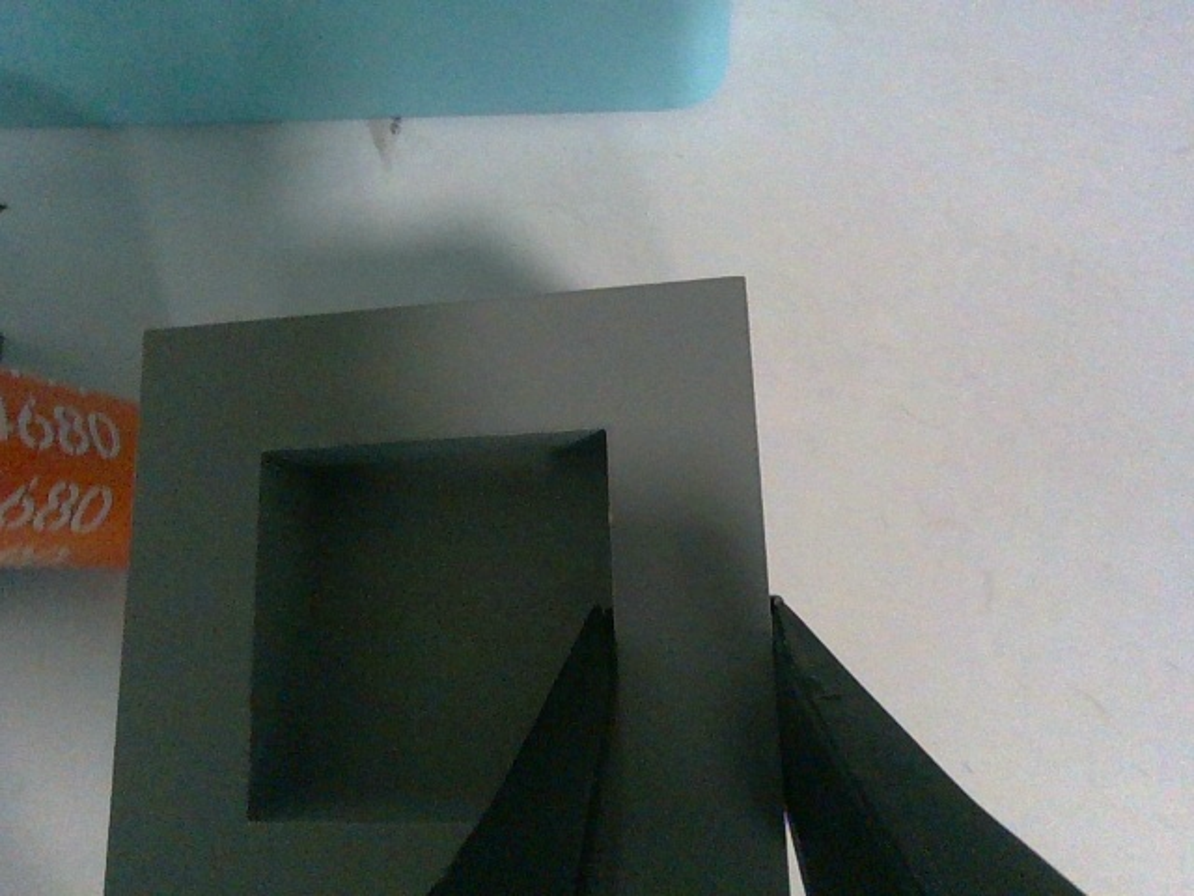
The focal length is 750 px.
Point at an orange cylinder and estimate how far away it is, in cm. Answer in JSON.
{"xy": [68, 439], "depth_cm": 16.1}
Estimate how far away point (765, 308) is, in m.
0.195
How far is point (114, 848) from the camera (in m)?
0.094
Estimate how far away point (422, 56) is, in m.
0.179
